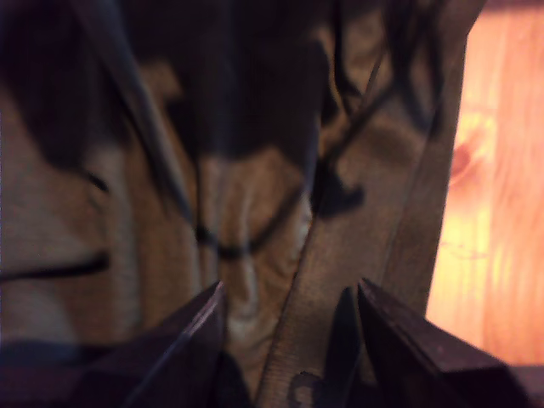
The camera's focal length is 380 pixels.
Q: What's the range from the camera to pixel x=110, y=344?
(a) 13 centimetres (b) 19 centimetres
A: (a) 13 centimetres
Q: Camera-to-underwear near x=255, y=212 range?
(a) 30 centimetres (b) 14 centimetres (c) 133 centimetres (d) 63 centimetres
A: (b) 14 centimetres
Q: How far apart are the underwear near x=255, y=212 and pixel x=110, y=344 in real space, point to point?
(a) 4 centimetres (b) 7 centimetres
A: (b) 7 centimetres
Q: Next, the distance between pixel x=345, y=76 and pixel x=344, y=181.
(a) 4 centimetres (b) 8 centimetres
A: (a) 4 centimetres
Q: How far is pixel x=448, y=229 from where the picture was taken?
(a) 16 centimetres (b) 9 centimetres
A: (a) 16 centimetres
